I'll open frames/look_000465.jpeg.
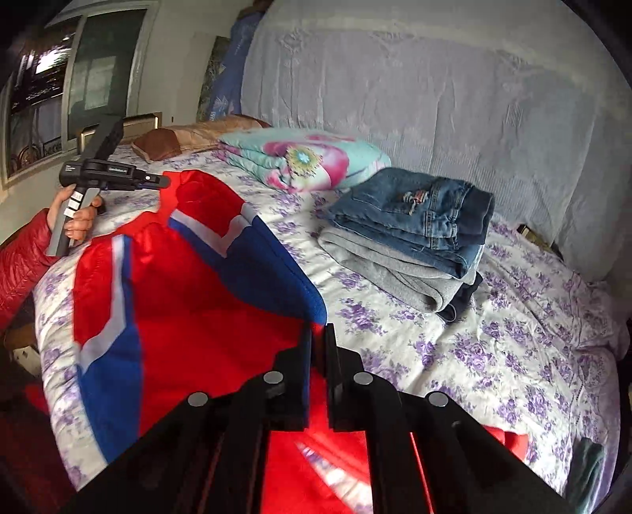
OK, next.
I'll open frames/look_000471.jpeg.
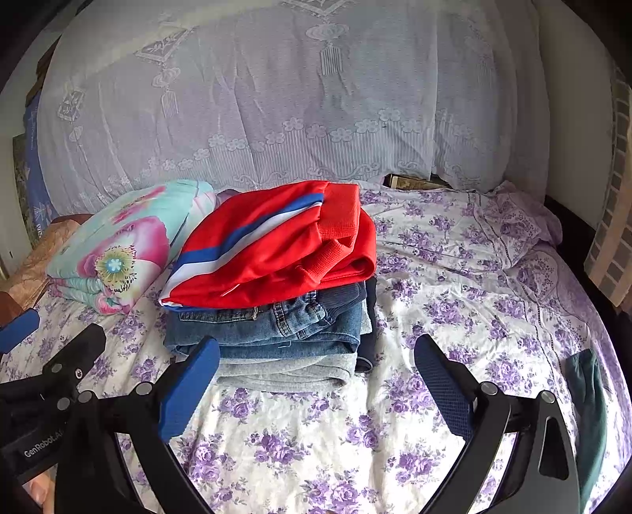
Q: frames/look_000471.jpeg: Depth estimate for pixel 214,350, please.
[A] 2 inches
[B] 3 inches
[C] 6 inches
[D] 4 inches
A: D
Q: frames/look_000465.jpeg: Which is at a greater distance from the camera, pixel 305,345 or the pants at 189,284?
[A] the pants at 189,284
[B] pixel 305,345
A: A
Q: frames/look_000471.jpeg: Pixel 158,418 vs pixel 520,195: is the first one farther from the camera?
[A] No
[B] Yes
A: A
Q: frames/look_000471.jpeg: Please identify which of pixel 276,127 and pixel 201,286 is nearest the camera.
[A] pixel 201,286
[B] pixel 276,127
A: A
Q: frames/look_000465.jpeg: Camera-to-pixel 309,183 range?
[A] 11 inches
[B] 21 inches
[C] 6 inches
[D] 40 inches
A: B
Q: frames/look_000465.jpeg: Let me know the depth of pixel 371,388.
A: 3 inches
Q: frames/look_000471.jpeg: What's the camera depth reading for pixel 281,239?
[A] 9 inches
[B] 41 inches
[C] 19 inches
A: A
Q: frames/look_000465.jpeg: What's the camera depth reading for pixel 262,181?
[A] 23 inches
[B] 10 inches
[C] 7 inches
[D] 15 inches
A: A
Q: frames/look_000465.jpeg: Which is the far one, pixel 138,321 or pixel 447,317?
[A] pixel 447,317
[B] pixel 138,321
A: A
